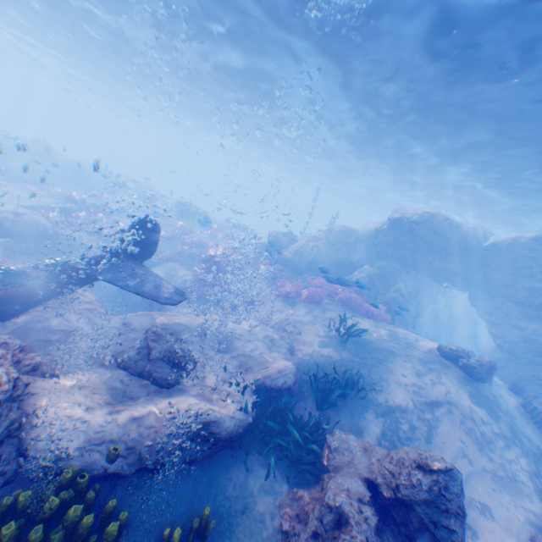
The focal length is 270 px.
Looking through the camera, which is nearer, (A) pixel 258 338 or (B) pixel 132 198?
(A) pixel 258 338

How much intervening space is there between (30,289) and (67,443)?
11.8ft

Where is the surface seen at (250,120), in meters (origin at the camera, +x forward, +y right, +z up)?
(26.84, -2.06, 14.89)

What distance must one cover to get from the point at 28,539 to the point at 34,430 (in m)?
1.53

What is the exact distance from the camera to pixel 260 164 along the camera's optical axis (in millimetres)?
50719

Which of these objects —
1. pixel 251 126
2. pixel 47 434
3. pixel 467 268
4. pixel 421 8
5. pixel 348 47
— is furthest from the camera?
pixel 251 126

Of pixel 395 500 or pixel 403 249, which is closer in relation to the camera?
pixel 395 500

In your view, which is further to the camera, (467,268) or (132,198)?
(132,198)

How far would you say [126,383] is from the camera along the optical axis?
5.78m

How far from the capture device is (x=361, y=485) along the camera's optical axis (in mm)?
4875

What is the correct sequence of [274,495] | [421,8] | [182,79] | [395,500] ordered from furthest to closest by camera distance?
[182,79] → [421,8] → [274,495] → [395,500]

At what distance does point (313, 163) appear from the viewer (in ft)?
112

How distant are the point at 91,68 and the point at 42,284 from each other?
37.1 metres

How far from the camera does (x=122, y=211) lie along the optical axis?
21.9m

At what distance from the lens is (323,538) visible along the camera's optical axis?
4305mm

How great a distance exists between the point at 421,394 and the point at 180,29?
21.4 metres

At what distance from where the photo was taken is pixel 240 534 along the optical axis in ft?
14.9

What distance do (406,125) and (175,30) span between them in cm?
1454

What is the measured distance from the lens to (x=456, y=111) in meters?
12.9

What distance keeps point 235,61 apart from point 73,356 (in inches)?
713

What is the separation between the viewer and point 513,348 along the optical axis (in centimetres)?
1458

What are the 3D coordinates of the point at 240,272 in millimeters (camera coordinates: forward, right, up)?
(17297, -1919, -81)

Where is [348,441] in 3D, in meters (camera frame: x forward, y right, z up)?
(6.07, 1.73, -3.82)
